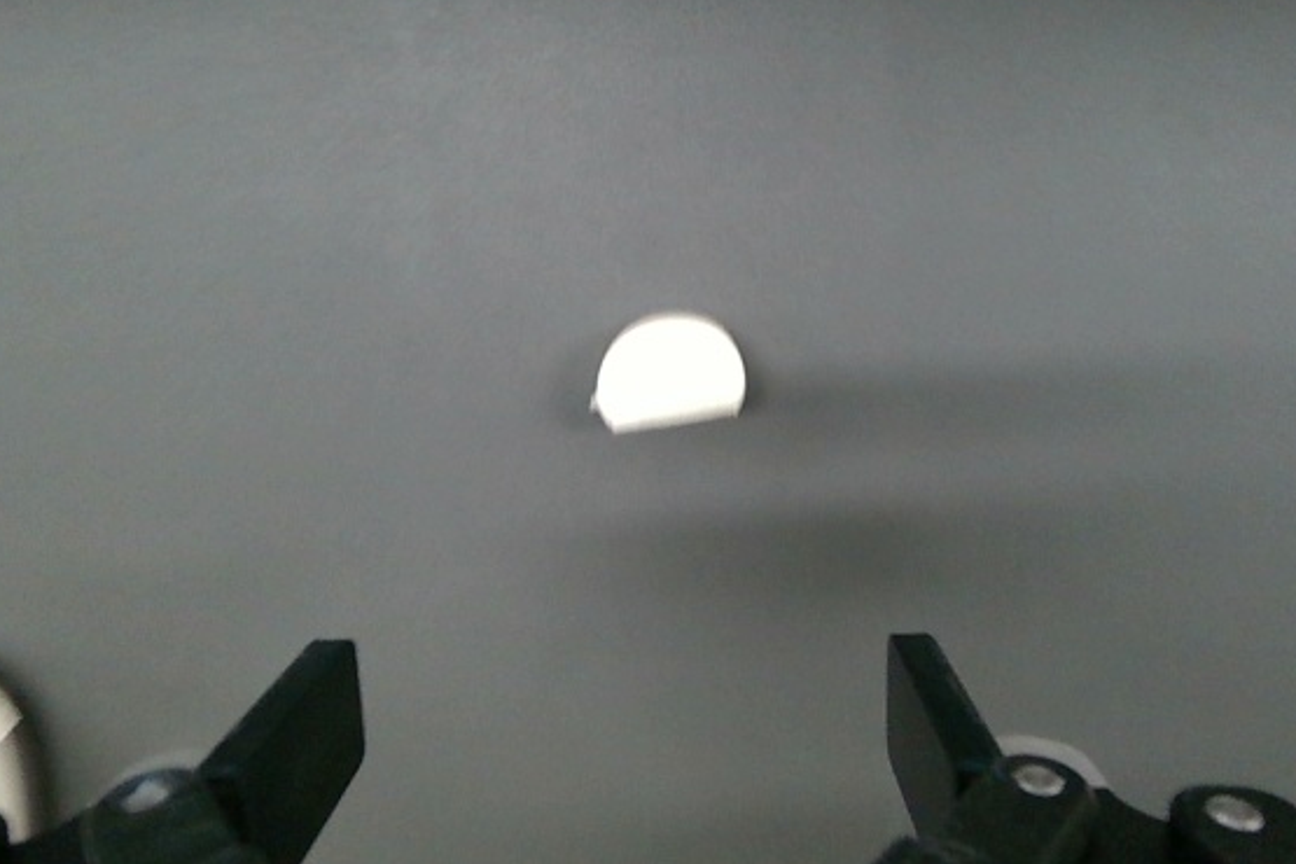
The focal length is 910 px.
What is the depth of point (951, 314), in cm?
41.0
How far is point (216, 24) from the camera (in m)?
0.38
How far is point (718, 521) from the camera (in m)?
0.42
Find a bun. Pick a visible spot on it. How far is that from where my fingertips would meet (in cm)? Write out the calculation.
Where the fingertips would meet: pixel (627, 695), depth ~ 16.4 cm
Bun: pixel (671, 372), depth ~ 38.2 cm
Forward = object depth - fingertip depth = 38.2 - 16.4 = 21.8 cm
Right of the fingertips ~ 0.5 cm
Down from the fingertips ~ -5.4 cm
Straight-line distance = sqrt(forward**2 + right**2 + down**2) = sqrt(21.8**2 + 0.5**2 + (-5.4)**2) = 22.5 cm
